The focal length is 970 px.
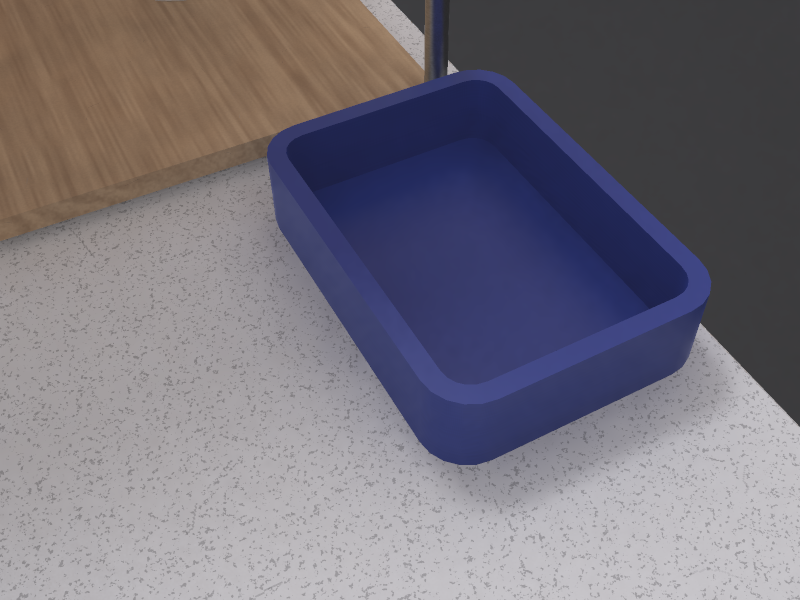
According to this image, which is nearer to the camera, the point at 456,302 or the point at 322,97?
the point at 456,302

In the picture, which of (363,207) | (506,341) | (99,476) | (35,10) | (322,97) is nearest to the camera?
(99,476)

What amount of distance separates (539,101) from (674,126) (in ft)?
0.678

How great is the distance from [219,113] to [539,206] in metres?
0.136

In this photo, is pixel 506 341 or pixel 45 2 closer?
pixel 506 341

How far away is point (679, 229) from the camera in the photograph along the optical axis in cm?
130.9

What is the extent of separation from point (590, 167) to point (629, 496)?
11.8cm

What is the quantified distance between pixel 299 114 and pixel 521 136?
92mm

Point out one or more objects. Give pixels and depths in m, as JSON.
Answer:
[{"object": "tray", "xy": [483, 262], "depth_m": 0.353}]

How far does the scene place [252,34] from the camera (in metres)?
0.437

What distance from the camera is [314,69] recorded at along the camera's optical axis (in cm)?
41.9

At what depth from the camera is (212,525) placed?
28.5cm

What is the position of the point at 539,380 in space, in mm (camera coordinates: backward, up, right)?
(-281, -23, 40)

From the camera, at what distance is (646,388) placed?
0.318 metres

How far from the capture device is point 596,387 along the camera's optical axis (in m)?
0.301

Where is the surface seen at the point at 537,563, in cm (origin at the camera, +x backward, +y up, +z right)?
(-27.6, -7.5, 3.9)

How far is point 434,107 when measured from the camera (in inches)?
15.00

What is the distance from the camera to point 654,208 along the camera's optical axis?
1337 mm
